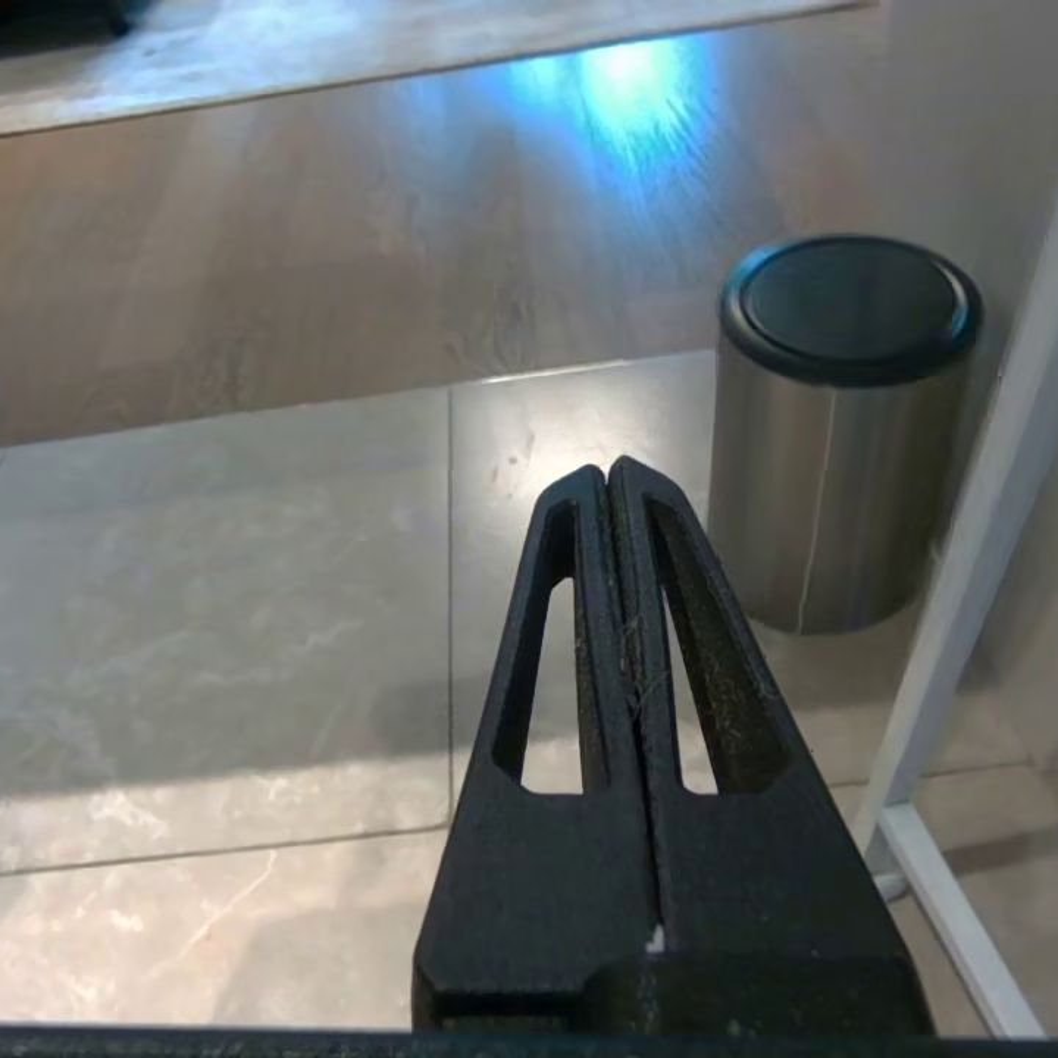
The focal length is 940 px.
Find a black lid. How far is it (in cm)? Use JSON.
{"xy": [853, 312], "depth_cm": 72.8}
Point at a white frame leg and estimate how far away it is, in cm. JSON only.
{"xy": [985, 588], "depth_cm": 45.2}
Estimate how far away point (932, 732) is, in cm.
54.9
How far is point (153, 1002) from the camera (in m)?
0.728
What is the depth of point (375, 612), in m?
0.946
